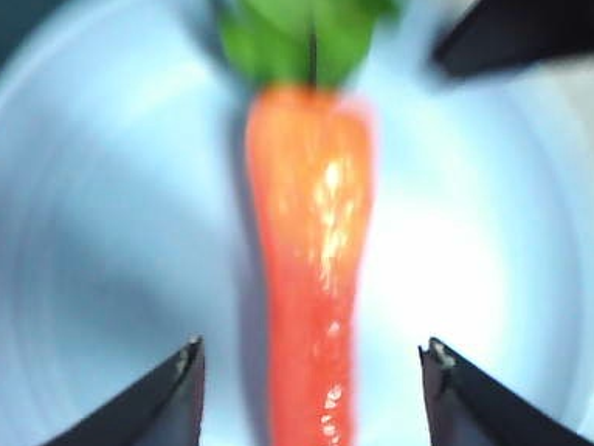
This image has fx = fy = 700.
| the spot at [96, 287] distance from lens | 25.6 cm. |
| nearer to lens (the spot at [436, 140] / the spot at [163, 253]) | The spot at [163, 253]. |
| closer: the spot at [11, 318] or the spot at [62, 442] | The spot at [62, 442]. |
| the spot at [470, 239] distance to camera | 28.3 cm. |
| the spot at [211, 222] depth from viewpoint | 26.5 cm. |
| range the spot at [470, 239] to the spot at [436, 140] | 4.8 cm. |
